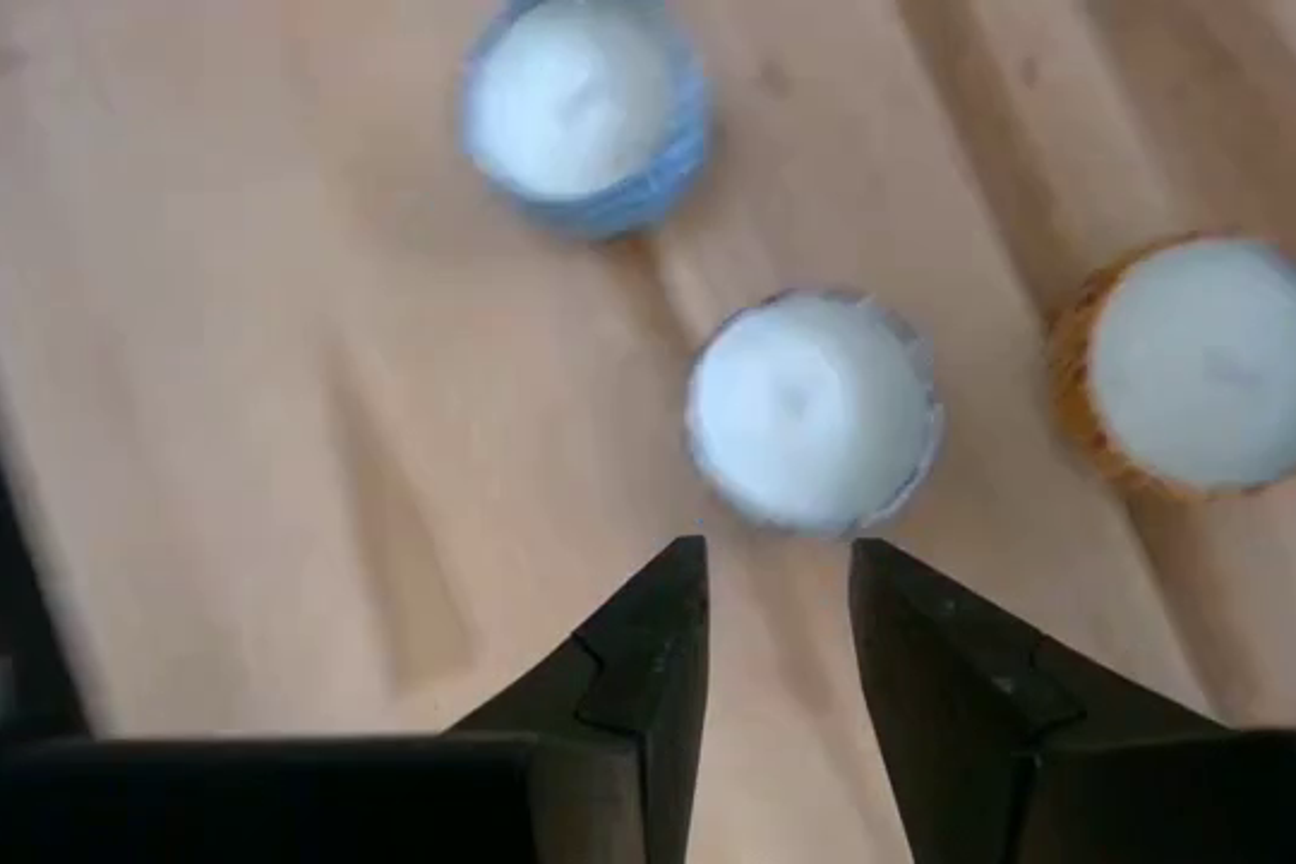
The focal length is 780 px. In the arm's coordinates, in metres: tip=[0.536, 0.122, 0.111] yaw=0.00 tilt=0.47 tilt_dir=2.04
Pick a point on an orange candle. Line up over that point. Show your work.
Orange candle: pixel (1203, 361)
Spot straight below the gripper: (847, 524)
Error right in the image ≈ 0.080 m
Error up in the image ≈ 0.039 m
Image right, in the arm's axes = (cos(yaw), sin(yaw)) = (cos(0.00), sin(0.00)) = (1.000, 0.000)
Image up, in the arm's axes = (-sin(yaw), cos(yaw)) = (0.000, 1.000)
Move = error right × image right + error up × image up = 0.080 × (1.000, 0.000) + 0.039 × (0.000, 1.000) = (0.080, 0.039) m
Target = tip + move = (0.536, 0.122) + (0.080, 0.039) = (0.616, 0.161) m
Distance to move = √(0.080² + 0.039²) = 0.089 m
Lined up before the move (within 0.02 m)? 0.089 ≥ 0.02, so no
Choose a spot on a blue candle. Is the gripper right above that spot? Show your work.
Blue candle: pixel (584, 109)
Spot straight below the gripper: (847, 524)
Error right in the image ≈ -0.062 m
Error up in the image ≈ 0.105 m
Image right, in the arm's axes = (cos(yaw), sin(yaw)) = (cos(0.00), sin(0.00)) = (1.000, 0.000)
Image up, in the arm's axes = (-sin(yaw), cos(yaw)) = (0.000, 1.000)
Move = error right × image right + error up × image up = -0.062 × (1.000, 0.000) + 0.105 × (0.000, 1.000) = (-0.062, 0.105) m
Target = tip + move = (0.536, 0.122) + (-0.062, 0.105) = (0.474, 0.227) m
Distance to move = √((-0.062)² + 0.105²) = 0.122 m
Lined up (within 0.02 m)? 0.122 ≥ 0.02, so no
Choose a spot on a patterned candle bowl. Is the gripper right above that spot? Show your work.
Patterned candle bowl: pixel (812, 414)
Spot straight below the gripper: (847, 524)
Error right in the image ≈ -0.006 m
Error up in the image ≈ 0.028 m
Image right, in the arm's axes = (cos(yaw), sin(yaw)) = (cos(0.00), sin(0.00)) = (1.000, 0.000)
Image up, in the arm's axes = (-sin(yaw), cos(yaw)) = (0.000, 1.000)
Move = error right × image right + error up × image up = -0.006 × (1.000, 0.000) + 0.028 × (0.000, 1.000) = (-0.006, 0.028) m
Target = tip + move = (0.536, 0.122) + (-0.006, 0.028) = (0.530, 0.150) m
Distance to move = √((-0.006)² + 0.028²) = 0.029 m
Lined up (within 0.02 m)? 0.029 ≥ 0.02, so no
